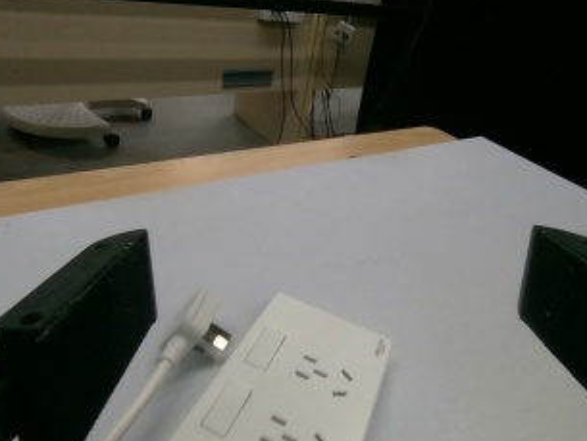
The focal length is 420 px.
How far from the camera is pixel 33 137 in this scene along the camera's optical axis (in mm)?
1686

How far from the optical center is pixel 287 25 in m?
1.546

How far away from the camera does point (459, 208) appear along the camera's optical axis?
483mm

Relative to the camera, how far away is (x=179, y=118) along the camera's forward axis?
207.1 centimetres

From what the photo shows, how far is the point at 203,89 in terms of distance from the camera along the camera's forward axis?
4.935ft

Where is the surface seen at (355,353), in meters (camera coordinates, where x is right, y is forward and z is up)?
(0.038, 0.257, -0.082)

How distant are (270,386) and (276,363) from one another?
0.016 meters

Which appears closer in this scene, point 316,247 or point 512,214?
point 316,247

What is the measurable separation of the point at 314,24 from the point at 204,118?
778 millimetres

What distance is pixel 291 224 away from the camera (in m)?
0.406

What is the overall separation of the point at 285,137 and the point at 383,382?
164.3cm

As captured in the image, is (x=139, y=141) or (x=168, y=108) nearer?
(x=139, y=141)

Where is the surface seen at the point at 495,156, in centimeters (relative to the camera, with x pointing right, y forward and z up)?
(31.0, 64.0, 9.8)

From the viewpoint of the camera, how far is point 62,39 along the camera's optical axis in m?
1.192

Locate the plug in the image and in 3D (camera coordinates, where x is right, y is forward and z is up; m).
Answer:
(203, 332), at (-0.053, 0.244, -0.065)

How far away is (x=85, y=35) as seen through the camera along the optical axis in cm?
121.7

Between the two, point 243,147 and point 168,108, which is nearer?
point 243,147

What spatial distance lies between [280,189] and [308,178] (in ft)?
0.160
